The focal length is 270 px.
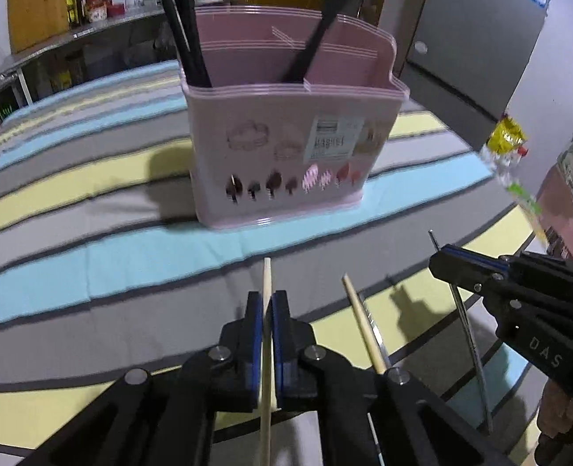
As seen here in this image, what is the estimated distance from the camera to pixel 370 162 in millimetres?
201

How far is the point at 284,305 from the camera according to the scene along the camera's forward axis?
4.23 inches

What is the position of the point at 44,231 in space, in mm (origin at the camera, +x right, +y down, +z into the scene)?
(-205, 0, 163)

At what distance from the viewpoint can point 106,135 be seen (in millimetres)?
239

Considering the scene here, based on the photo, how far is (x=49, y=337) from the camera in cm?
12.2

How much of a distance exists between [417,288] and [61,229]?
0.30m

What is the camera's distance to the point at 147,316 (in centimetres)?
15.1

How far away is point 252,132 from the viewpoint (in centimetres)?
14.2

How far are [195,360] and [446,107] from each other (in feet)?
4.13

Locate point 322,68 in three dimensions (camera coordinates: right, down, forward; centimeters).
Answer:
(2.7, -11.4, 16.3)

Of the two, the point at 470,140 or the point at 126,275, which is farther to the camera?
the point at 470,140

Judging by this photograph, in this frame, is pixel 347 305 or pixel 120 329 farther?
pixel 347 305

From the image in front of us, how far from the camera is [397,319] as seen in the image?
7.03 inches

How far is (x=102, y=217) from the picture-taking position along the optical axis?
0.602 feet

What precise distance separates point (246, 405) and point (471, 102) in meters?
1.24

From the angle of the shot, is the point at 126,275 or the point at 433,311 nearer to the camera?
the point at 126,275

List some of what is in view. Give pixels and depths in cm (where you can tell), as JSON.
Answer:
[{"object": "counter", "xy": [49, 50]}, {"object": "grey refrigerator", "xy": [485, 41]}, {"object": "striped tablecloth", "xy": [49, 279], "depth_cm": 14.4}, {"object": "yellow snack packet", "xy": [509, 136]}, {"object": "wooden cutting board", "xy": [36, 8]}]

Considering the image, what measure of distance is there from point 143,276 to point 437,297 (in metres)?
0.22
